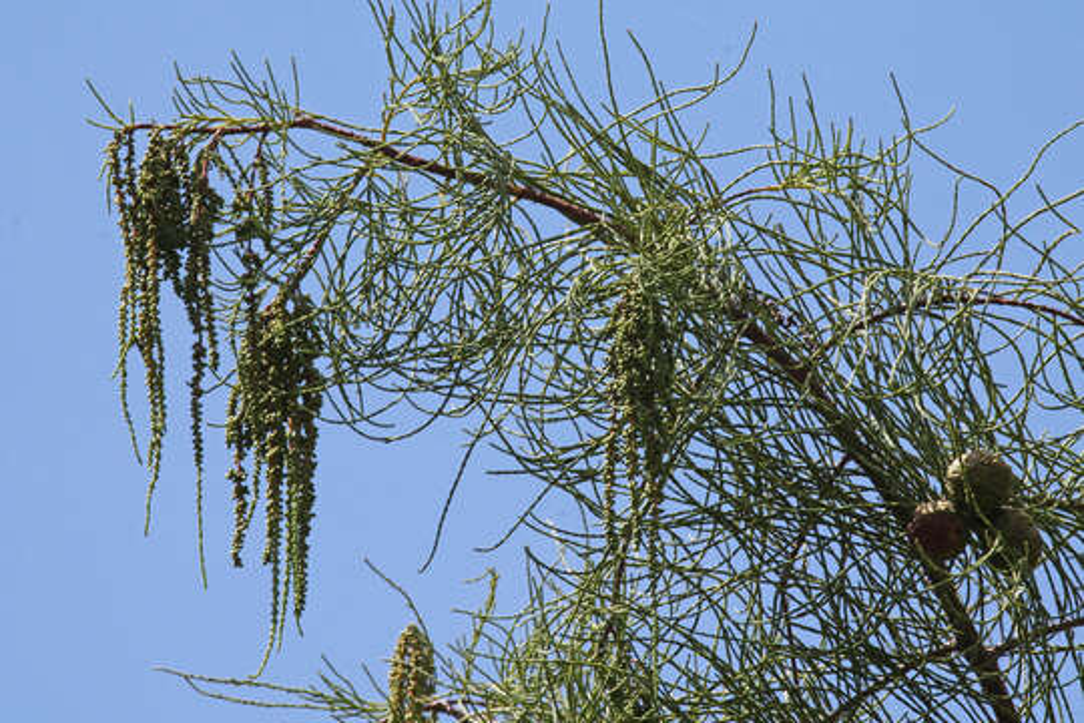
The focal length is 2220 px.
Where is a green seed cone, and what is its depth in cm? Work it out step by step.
Position in the image: (980, 483)
Opposite edges: (946, 472), (1014, 493)
Span in the image = √((1014 − 946)² + (493 − 472)²) = 71 px
Physical span ≈ 2.2 cm
Depth = focal length × physical span / span in the image = 2220 × 2.2 / 71 = 68.8 cm
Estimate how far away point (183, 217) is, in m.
0.643
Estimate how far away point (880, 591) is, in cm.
71.1
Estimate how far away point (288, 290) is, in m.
0.671
